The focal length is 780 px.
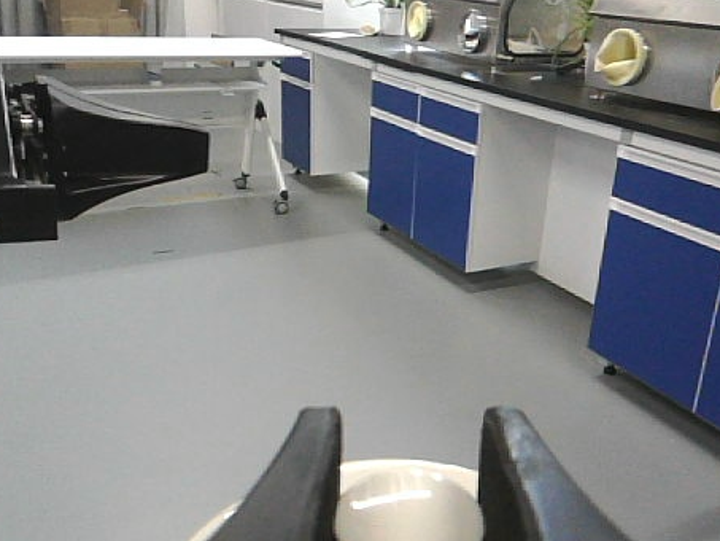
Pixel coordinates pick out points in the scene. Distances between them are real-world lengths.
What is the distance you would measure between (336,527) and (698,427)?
2.171 metres

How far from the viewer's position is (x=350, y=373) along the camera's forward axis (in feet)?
7.431

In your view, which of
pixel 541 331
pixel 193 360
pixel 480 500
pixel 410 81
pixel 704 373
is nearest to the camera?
pixel 480 500

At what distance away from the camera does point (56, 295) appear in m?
2.724

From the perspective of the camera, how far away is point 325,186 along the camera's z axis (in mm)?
4124

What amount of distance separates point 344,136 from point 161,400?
217.3cm

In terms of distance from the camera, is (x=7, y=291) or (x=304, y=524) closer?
(x=304, y=524)

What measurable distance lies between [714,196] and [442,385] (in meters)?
0.883

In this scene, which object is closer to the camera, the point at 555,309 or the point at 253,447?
the point at 253,447

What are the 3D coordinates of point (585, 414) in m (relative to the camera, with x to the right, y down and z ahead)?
(0.611, 0.390, 2.083)

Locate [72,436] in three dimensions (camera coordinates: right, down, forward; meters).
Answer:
(-0.691, 0.402, 1.945)

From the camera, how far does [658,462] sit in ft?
6.198

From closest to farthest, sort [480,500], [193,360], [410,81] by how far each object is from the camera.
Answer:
[480,500], [193,360], [410,81]

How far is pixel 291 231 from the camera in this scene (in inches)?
135.24

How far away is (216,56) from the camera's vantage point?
3.505 m

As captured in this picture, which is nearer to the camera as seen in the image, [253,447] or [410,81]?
[253,447]

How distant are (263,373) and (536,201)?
4.003 feet

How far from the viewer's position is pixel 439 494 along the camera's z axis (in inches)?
4.50

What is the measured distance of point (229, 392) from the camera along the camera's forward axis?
2.157 metres

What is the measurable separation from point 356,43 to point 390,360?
1700 millimetres

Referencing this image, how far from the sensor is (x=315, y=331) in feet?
8.267

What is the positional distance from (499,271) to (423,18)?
106.3cm

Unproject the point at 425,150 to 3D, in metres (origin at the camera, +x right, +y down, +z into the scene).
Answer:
(0.247, -0.454, 2.935)
